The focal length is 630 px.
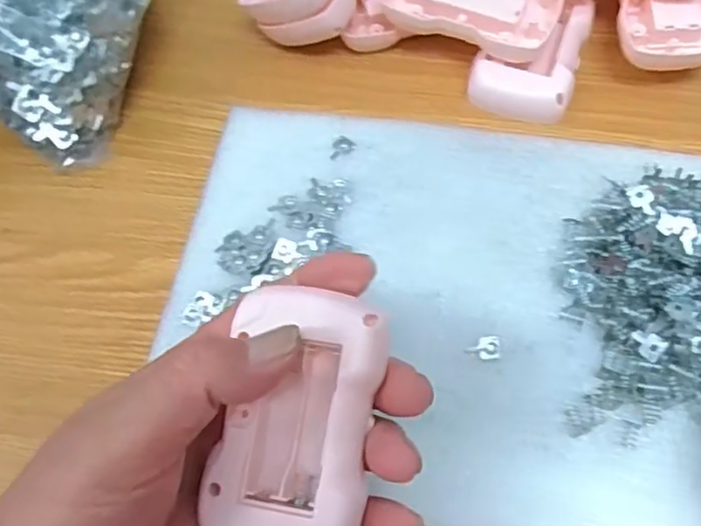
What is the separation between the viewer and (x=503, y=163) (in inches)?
11.99

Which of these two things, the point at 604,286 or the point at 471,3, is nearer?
the point at 604,286

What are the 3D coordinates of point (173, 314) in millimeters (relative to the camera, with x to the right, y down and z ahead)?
(-78, 23, 284)

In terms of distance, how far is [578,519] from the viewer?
23.6cm

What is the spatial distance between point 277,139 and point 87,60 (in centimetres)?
9.2

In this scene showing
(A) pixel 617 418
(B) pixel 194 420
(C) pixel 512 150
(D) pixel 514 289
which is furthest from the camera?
(C) pixel 512 150

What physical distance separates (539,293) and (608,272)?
1.22 inches

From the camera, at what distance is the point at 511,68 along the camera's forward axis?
0.315 metres

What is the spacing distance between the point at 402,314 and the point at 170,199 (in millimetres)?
134

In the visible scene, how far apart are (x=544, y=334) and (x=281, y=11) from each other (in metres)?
0.208

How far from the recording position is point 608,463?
0.243 m

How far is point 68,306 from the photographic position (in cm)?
30.0

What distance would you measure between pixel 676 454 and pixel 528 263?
10.0cm

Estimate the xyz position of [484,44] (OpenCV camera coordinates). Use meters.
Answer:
(0.068, -0.110, 0.314)

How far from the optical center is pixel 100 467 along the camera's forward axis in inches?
6.73

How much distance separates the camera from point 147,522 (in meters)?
0.181

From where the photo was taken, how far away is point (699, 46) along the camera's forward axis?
0.301 m

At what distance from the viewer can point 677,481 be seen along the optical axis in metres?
0.238

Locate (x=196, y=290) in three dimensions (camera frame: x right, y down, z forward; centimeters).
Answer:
(-6.7, 1.2, 28.4)

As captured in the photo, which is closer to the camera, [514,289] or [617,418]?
[617,418]

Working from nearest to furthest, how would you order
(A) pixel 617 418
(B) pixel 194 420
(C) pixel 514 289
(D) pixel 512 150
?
(B) pixel 194 420, (A) pixel 617 418, (C) pixel 514 289, (D) pixel 512 150

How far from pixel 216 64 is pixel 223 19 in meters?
0.031

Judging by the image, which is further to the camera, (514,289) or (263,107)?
(263,107)
